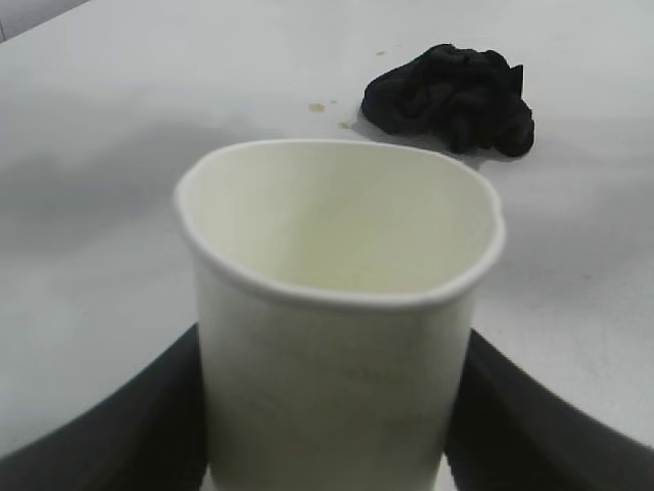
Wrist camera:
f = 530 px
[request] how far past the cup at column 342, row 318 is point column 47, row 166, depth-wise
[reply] The gap is 18.4 cm.
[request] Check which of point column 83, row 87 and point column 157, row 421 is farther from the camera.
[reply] Probably point column 83, row 87.
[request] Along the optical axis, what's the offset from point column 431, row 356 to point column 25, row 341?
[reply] Around 9.7 cm, I think.
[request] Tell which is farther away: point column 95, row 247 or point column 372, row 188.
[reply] Point column 95, row 247 is further.
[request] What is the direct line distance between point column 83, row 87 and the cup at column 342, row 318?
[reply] The distance is about 30.9 cm.
